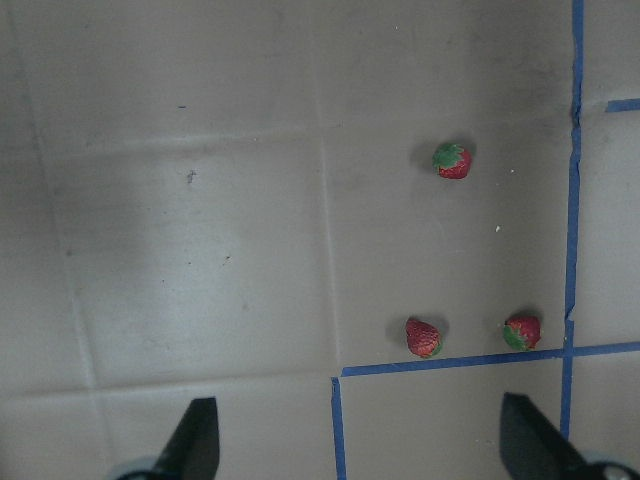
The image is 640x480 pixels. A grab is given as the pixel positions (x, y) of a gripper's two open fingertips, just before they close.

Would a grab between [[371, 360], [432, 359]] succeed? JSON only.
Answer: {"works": false, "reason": "slips"}

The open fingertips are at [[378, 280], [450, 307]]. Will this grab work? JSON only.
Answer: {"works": false, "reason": "misses"}

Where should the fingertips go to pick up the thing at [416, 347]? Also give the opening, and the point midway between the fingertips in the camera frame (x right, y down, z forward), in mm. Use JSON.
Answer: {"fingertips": [[397, 349], [446, 324]], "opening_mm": 53, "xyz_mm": [97, 92, 449]}

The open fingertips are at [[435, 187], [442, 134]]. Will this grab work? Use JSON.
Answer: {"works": true}

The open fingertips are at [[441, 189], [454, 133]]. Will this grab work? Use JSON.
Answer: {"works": true}

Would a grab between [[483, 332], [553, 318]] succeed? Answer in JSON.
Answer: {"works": true}

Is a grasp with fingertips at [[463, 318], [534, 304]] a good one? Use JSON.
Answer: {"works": false, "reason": "slips"}

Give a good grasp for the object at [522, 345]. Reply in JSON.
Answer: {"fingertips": [[517, 306], [520, 352]]}

